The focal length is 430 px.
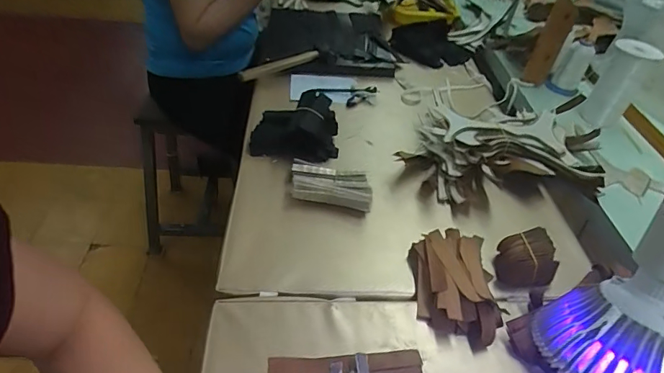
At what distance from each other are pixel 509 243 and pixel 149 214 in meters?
1.120

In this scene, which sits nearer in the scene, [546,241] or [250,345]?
[250,345]

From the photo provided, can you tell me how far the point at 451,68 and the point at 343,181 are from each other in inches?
18.75

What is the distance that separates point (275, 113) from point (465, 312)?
1.461 ft

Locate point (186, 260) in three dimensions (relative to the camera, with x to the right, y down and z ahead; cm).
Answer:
(-43.1, 21.9, 127.2)

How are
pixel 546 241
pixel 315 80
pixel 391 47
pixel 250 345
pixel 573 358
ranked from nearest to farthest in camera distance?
pixel 573 358 < pixel 250 345 < pixel 546 241 < pixel 315 80 < pixel 391 47

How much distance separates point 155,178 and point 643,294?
1365 millimetres

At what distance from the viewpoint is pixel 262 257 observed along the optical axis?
56.2cm

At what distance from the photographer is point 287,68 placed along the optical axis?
831 millimetres

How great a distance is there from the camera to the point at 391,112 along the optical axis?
0.808 m

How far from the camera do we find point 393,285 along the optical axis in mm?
547

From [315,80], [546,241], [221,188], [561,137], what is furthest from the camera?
[221,188]

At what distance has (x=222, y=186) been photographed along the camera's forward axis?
4.626 feet

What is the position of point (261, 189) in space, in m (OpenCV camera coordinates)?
(-0.109, 0.004, 0.660)

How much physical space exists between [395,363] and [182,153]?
0.959m

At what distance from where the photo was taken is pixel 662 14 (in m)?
0.815

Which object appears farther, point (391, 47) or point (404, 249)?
point (391, 47)

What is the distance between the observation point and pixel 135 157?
141.1 cm

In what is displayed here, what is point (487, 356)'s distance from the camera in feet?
1.620

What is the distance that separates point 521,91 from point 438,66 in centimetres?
18.0

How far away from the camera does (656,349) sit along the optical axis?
203 millimetres

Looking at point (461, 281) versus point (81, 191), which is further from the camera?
point (81, 191)

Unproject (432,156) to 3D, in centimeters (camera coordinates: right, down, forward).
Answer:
(16.7, -5.0, 71.1)
